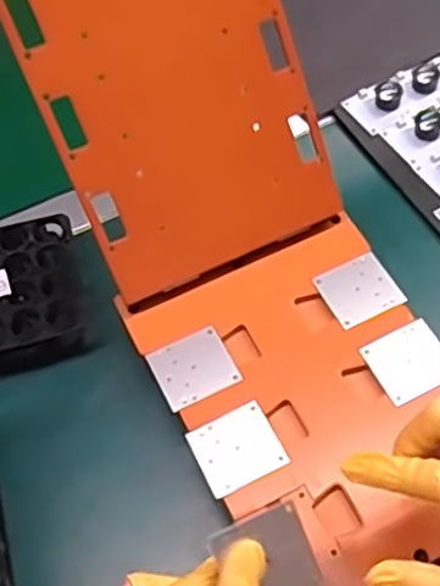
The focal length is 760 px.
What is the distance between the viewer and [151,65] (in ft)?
1.49

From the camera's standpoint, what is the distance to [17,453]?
49.0cm

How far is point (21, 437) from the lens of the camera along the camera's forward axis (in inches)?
19.54

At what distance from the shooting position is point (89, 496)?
0.48 meters

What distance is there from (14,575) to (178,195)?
0.809 feet

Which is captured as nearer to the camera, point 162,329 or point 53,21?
point 53,21

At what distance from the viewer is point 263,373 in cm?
46.5

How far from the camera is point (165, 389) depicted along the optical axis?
18.25 inches

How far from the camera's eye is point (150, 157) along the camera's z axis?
1.538ft

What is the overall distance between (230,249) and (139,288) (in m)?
0.06

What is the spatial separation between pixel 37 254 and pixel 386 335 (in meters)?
0.24

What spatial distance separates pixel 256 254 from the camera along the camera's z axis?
50.7 centimetres

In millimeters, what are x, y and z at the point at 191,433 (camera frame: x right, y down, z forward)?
(-16, 83, 448)

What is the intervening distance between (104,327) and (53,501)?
0.398 ft

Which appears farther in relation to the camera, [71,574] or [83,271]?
[83,271]

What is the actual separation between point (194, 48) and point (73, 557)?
1.031ft

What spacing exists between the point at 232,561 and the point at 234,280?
7.86 inches

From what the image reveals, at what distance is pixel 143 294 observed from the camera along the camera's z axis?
0.48 metres

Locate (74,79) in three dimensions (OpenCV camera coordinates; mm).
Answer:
(-83, -122, 443)

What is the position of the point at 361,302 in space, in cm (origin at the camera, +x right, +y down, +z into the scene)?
(9.2, 0.6, 48.5)
